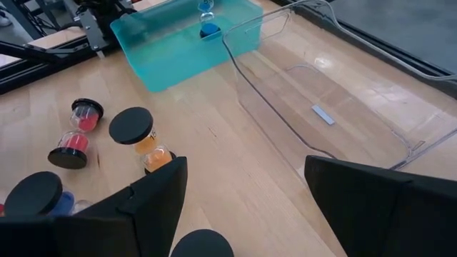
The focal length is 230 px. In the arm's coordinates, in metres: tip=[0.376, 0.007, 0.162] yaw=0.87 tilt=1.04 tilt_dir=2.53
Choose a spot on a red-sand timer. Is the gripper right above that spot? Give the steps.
Red-sand timer: at (67, 157)
Spot straight below the gripper: (262, 246)
Offset right in the image ≈ -0.254 m
Offset up in the image ≈ 0.110 m
Image right, in the arm's axes = (cos(yaw), sin(yaw)) = (cos(0.87), sin(0.87)) = (0.645, 0.764)
Image up, in the arm's axes = (-sin(yaw), cos(yaw)) = (-0.764, 0.645)
Move = offset right * image right + offset up * image up = -0.254 * (0.645, 0.764) + 0.110 * (-0.764, 0.645) = (-0.248, -0.123) m
Goal = tip + move = (0.376, 0.007) + (-0.248, -0.123) = (0.128, -0.116) m
Distance to move = sqrt((-0.248)^2 + (-0.123)^2) = 0.277 m
Lined up (within 0.02 m)? 0.277 >= 0.02, so no
